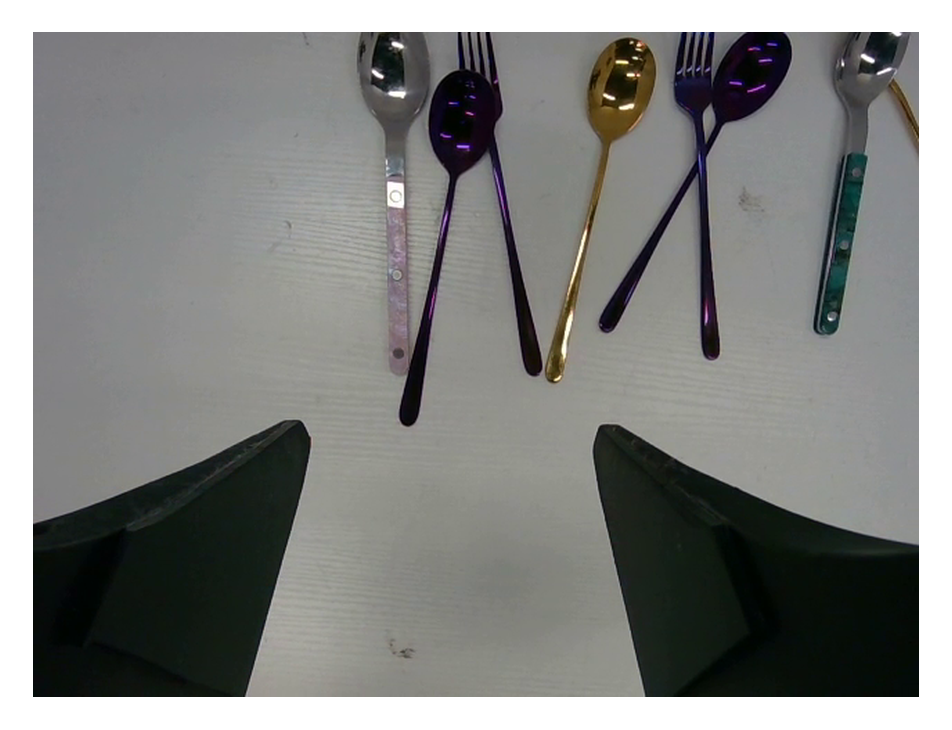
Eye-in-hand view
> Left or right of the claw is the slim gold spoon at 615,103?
Aligning the TCP with the slim gold spoon at 615,103 requires a shift to the right.
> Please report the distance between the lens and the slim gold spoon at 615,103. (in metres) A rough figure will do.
From the lens, the slim gold spoon at 615,103 is about 0.32 metres away.
